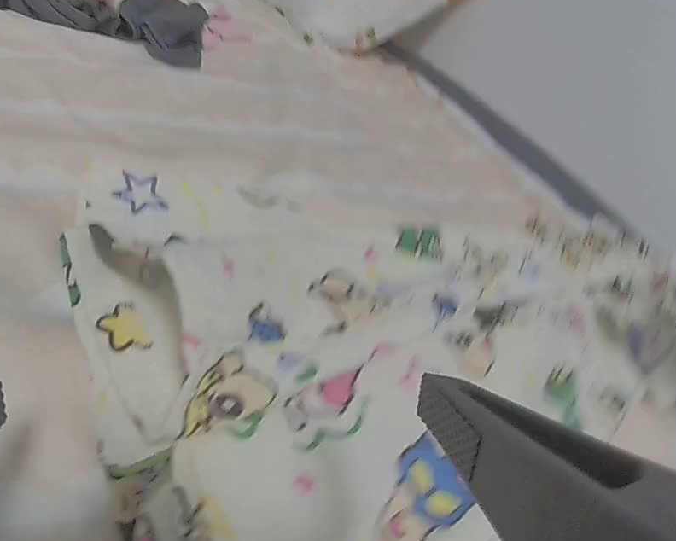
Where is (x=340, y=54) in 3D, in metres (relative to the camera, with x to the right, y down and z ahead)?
(0.018, -0.344, 0.670)

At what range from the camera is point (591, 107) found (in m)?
0.652

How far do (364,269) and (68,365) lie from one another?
0.145m

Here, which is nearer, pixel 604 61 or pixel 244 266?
pixel 244 266

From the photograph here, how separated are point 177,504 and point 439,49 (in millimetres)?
893

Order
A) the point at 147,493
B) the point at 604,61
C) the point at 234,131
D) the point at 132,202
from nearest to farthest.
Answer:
the point at 147,493 < the point at 132,202 < the point at 234,131 < the point at 604,61

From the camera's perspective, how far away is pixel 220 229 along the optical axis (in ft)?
0.718

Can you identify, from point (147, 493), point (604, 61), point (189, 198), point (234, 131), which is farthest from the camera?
point (604, 61)

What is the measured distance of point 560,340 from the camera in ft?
0.964

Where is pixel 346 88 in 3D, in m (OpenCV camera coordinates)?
(0.019, -0.233, 0.551)

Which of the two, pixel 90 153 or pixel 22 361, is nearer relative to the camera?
pixel 22 361

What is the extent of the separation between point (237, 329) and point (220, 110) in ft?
0.798

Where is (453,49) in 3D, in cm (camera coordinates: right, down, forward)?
(24.1, -40.8, 79.6)

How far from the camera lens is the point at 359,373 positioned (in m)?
0.197

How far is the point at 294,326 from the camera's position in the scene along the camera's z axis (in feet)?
0.533

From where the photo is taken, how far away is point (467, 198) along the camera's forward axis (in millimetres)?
463

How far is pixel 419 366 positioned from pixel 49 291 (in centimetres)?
17.0

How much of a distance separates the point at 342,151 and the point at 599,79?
518 millimetres

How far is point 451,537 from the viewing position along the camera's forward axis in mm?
171

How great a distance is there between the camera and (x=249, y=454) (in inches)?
5.33

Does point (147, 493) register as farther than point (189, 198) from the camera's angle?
No

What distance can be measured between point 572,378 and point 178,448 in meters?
0.243

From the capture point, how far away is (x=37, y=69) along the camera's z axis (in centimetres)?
23.8
